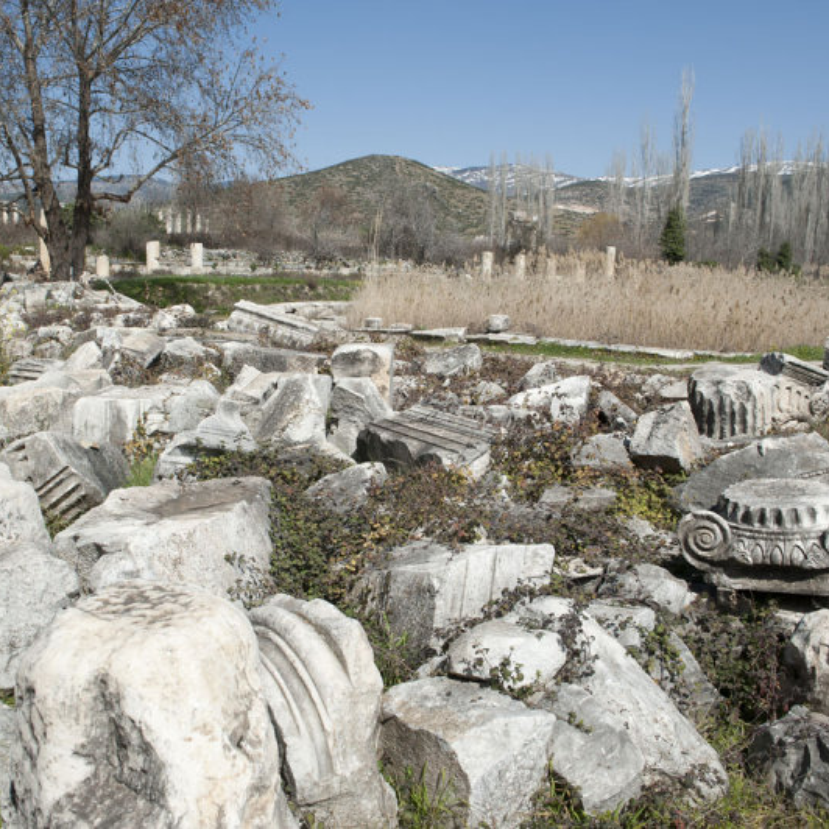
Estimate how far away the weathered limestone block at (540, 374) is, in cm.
834.4
